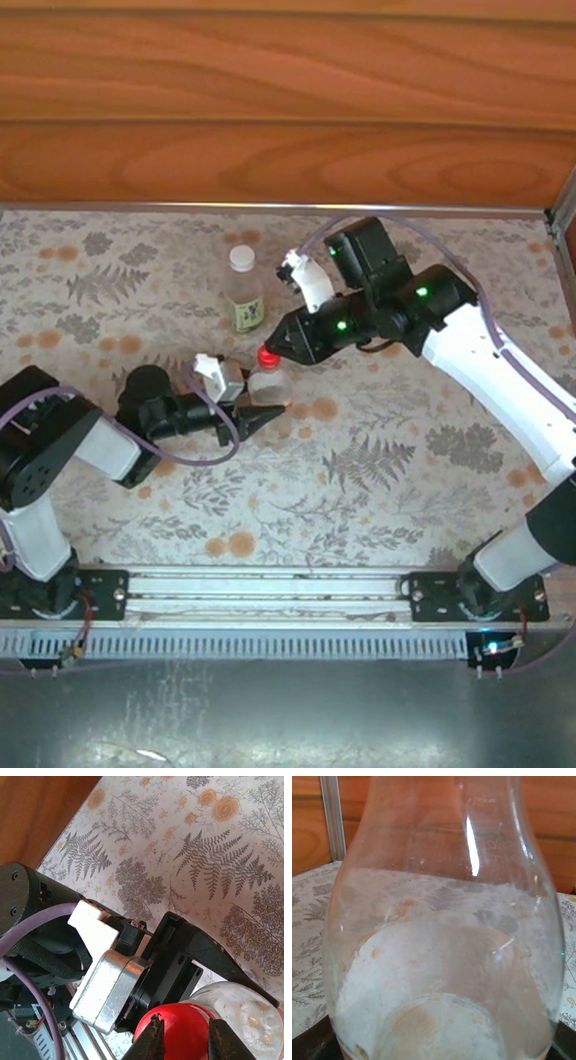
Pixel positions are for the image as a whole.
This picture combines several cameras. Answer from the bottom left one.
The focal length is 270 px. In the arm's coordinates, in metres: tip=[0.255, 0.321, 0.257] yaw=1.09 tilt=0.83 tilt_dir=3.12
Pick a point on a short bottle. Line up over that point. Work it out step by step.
Short bottle: pixel (253, 1023)
Going straight down, the gripper lands at: (193, 1032)
Offset right in the picture ≈ 0.005 m
Offset up in the picture ≈ -0.001 m
Picture right, in the arm's axes = (cos(yaw), sin(yaw)) = (cos(1.09), sin(1.09)) = (0.462, 0.887)
Picture up, in the arm's axes = (-sin(yaw), cos(yaw)) = (-0.887, 0.462)
Move = offset right × picture right + offset up × picture up = 0.005 × (0.462, 0.887) + (-0.001) × (-0.887, 0.462) = (0.003, 0.004) m
Target = tip + move = (0.255, 0.321) + (0.003, 0.004) = (0.258, 0.325) m
Length of the move = √(0.003² + 0.004²) = 0.005 m
Already lined up (within 0.02 m)? 0.005 < 0.02, so yes
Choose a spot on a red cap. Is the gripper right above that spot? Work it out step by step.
Red cap: pixel (177, 1044)
Going straight down, the gripper lands at: (193, 1032)
Offset right in the picture ≈ -0.005 m
Offset up in the picture ≈ -0.005 m
Picture right, in the arm's axes = (cos(yaw), sin(yaw)) = (cos(1.09), sin(1.09)) = (0.462, 0.887)
Picture up, in the arm's axes = (-sin(yaw), cos(yaw)) = (-0.887, 0.462)
Move = offset right × picture right + offset up × picture up = -0.005 × (0.462, 0.887) + (-0.005) × (-0.887, 0.462) = (0.002, -0.007) m
Target = tip + move = (0.255, 0.321) + (0.002, -0.007) = (0.257, 0.314) m
Length of the move = √(0.002² + (-0.007)²) = 0.007 m
Lined up (within 0.02 m)? 0.007 < 0.02, so yes
